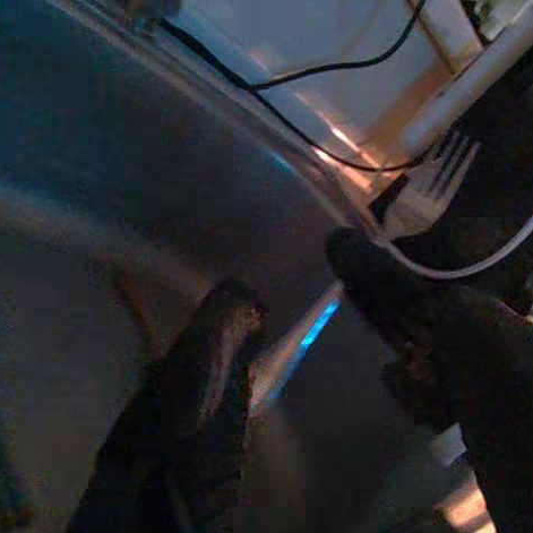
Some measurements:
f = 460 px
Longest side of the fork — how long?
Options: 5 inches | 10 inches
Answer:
5 inches
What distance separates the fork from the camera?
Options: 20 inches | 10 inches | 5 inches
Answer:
20 inches
